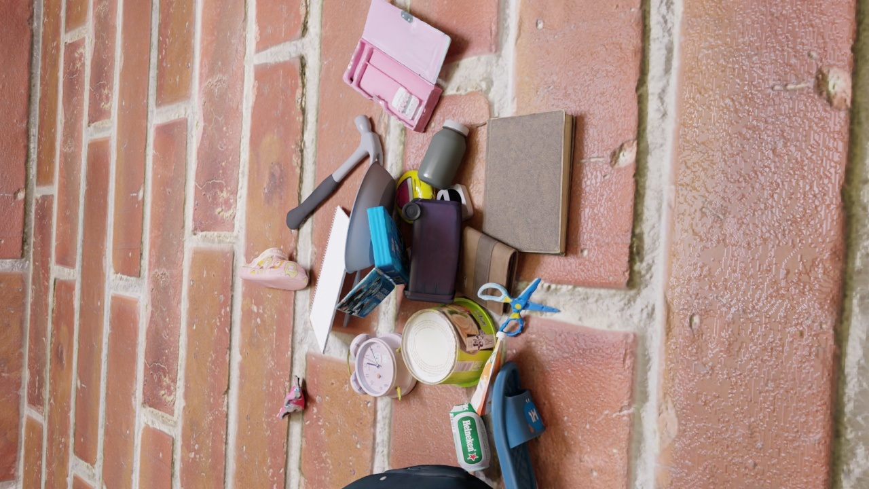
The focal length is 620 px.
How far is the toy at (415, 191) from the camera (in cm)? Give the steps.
Edges: (397, 210), (433, 188)
Physical size ≈ 7.5 cm
Size in the image = √((433 - 397)² + (210 - 188)²) = 42 px
Distance from the camera = focal length × physical size / size in the image = 620 × 7.5 / 42 = 110.7 cm
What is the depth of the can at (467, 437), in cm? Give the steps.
Edges: (464, 403), (476, 471)
Physical size ≈ 11.1 cm
Size in the image = √((476 - 464)² + (471 - 403)²) = 69 px
Distance from the camera = focal length × physical size / size in the image = 620 × 11.1 / 69 = 99.7 cm
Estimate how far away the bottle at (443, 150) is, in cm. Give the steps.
Edges: (459, 122), (431, 186)
Physical size ≈ 11.5 cm
Size in the image = √((459 - 431)² + (186 - 122)²) = 70 px
Distance from the camera = focal length × physical size / size in the image = 620 × 11.5 / 70 = 101.9 cm
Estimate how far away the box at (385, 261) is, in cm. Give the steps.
Edges: (384, 207), (350, 314)
Physical size ≈ 18.2 cm
Size in the image = √((384 - 350)² + (314 - 207)²) = 112 px
Distance from the camera = focal length × physical size / size in the image = 620 × 18.2 / 112 = 100.8 cm
